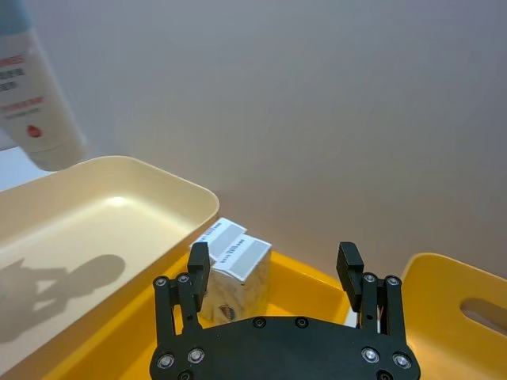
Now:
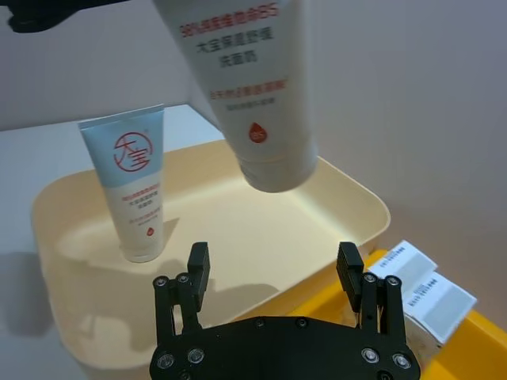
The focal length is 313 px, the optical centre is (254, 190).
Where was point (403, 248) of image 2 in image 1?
[220, 224]
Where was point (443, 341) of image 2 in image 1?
[244, 280]
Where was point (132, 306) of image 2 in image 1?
out of view
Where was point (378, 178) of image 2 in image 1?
[205, 175]
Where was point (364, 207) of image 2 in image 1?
[202, 202]
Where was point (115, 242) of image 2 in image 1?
out of view
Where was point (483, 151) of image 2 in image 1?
[261, 137]
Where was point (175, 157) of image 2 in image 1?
[5, 197]
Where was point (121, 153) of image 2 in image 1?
out of view
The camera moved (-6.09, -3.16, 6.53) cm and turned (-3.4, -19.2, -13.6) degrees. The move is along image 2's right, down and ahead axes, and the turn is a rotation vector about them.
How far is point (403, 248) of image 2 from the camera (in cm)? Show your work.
Match in image 1: (220, 224)
Lens distortion: small
Without the rotation = (220, 224) rotated by (3.4, 19.2, 13.6) degrees = (320, 209)
Disparity in x = 320 - 403 = -83 px
Pixels from centre = 320 - 254 = 66 px
Depth = (focal length × move right - pixels from centre × move ahead) / disparity = (313 × (-6.09) - 66 × 6.53) / (-83) = (-1906.17 - 430.98) / (-83) = -2337.15 / (-83) = 28.2 cm
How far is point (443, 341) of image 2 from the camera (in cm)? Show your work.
Match in image 1: (244, 280)
Lens distortion: small
Without the rotation = (244, 280) rotated by (3.4, 19.2, 13.6) degrees = (330, 271)
Disparity in x = 330 - 443 = -113 px
Pixels from centre = 330 - 254 = 76 px
Depth = (focal length × move right - pixels from centre × move ahead) / disparity = (313 × (-6.09) - 76 × 6.53) / (-113) = (-1906.17 - 496.28) / (-113) = -2402.45 / (-113) = 21.3 cm
